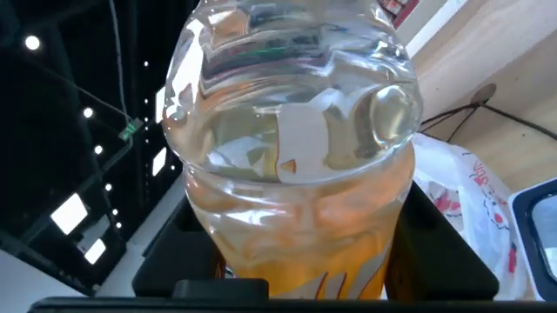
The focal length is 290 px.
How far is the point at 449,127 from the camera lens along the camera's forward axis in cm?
55.2

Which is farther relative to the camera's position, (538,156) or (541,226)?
(538,156)

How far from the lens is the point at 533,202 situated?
0.301 meters

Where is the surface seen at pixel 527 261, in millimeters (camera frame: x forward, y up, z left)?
(277, -102, -242)

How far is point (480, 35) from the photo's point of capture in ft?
1.443

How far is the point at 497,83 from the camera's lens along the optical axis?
47.7 centimetres

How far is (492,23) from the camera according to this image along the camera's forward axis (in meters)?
0.424

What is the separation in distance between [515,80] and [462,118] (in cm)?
9.8

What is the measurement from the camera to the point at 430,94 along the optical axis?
529 millimetres

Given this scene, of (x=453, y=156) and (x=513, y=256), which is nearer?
(x=513, y=256)

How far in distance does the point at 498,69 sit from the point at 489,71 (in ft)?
0.037

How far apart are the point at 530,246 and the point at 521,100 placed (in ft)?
0.890

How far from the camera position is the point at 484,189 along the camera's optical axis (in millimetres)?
330

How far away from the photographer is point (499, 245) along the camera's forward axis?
0.995 ft

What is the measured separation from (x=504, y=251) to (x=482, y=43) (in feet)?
1.063

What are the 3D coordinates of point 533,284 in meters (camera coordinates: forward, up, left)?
(0.265, -0.119, -0.236)

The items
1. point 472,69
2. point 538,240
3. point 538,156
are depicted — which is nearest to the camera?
point 538,240
